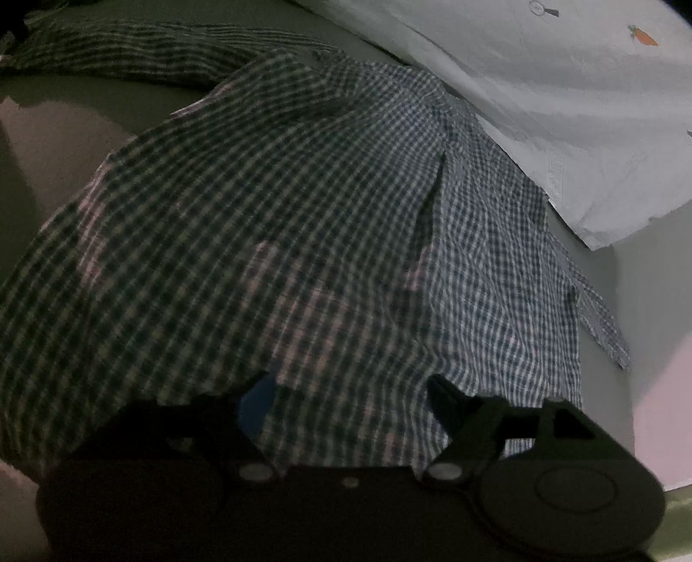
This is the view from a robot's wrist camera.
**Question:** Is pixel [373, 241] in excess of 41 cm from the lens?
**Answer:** No

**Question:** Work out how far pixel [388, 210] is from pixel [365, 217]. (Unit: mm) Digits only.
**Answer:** 29

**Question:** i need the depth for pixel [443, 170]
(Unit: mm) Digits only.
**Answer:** 325

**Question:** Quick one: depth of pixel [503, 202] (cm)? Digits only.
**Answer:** 39.9

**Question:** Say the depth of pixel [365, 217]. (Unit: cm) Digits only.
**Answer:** 25.0

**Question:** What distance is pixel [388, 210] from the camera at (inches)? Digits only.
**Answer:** 10.5

